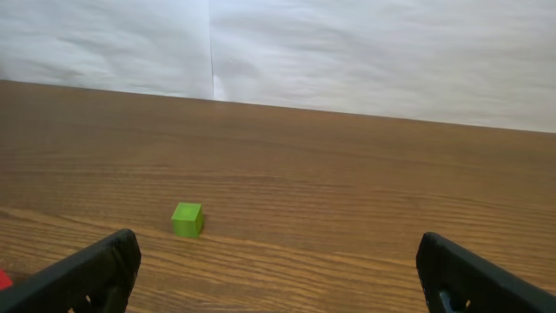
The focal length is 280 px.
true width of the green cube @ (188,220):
0.035 metres.
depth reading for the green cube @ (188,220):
0.305 metres.
